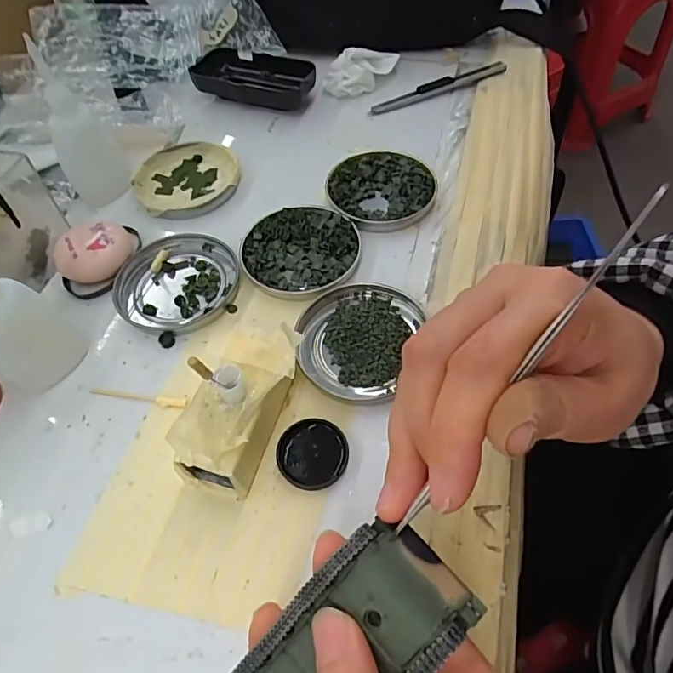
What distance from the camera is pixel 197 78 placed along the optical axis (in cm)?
43.1

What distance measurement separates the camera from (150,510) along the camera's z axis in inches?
9.58

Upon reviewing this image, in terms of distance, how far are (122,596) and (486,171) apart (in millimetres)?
350

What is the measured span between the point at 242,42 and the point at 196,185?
0.20 metres

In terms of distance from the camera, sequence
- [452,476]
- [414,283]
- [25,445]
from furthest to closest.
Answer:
[414,283] → [25,445] → [452,476]

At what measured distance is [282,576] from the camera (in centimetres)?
22.5

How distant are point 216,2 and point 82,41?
13.7cm

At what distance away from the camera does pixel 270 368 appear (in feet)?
0.81

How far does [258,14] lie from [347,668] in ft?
1.73

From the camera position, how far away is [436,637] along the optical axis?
0.14 m

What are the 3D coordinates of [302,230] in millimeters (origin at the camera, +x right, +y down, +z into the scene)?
(-24, -73, 340)

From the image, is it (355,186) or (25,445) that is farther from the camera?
(355,186)

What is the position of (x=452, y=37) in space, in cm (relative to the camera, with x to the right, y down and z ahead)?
(13.2, -34.2, 56.1)

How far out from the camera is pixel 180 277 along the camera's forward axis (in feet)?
1.08

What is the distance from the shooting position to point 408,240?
13.25 inches

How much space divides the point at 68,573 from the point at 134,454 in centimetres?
6.0

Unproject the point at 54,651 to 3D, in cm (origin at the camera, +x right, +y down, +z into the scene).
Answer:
(-12.2, 13.6, 21.4)

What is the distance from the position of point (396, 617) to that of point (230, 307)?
21.0 cm

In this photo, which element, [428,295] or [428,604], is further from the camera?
[428,295]

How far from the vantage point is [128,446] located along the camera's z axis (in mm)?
265

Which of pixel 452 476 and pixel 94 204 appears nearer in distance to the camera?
pixel 452 476

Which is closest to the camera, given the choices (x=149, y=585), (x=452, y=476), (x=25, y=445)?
(x=452, y=476)

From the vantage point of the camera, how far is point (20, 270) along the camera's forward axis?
32.0 centimetres
